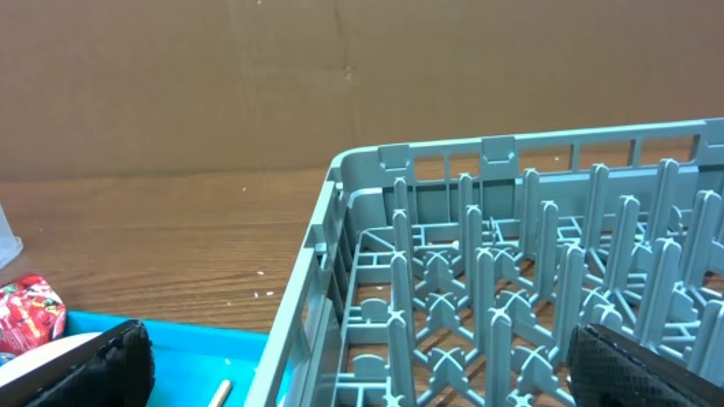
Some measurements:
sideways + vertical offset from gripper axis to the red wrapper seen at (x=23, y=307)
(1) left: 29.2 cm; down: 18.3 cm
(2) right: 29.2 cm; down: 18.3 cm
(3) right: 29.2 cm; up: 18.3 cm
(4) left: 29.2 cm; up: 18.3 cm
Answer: (1) left: 29.2 cm; down: 18.3 cm
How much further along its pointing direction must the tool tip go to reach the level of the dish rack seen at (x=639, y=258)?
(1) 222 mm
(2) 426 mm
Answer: (1) 222 mm
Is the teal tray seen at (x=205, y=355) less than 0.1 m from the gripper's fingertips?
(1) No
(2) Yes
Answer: (1) No
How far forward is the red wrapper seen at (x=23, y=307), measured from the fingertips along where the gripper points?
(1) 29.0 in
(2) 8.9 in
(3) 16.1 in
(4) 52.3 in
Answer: (2) 8.9 in
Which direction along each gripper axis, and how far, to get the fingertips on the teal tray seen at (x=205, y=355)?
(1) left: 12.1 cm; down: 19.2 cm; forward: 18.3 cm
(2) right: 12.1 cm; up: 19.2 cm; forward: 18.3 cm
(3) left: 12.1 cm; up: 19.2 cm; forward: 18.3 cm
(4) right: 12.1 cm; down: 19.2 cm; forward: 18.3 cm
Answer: (1) left: 12.1 cm; down: 19.2 cm; forward: 18.3 cm
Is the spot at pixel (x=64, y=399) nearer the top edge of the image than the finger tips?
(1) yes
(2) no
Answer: (2) no
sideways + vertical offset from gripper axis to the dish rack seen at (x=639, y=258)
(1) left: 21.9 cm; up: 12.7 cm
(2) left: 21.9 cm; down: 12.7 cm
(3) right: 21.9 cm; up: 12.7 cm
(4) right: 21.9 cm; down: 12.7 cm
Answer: (4) right: 21.9 cm; down: 12.7 cm
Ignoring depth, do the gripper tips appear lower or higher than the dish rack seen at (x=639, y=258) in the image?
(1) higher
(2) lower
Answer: (2) lower
